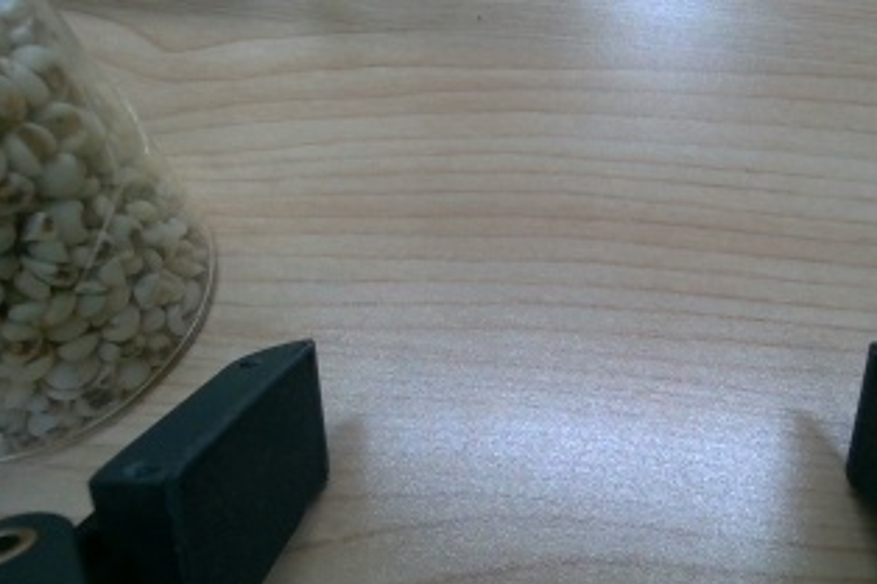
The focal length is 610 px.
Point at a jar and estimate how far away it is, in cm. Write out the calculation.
Location: (79, 258)
Edge pixels: (78, 48), (78, 434)
Apparent size = 434 − 48 = 386 px
Actual size ≈ 5.9 cm
Depth = focal length × actual size ÷ apparent size = 610 × 5.9 ÷ 386 = 9.3 cm
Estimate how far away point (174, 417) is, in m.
0.07
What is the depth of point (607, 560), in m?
0.09
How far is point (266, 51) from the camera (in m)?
0.15
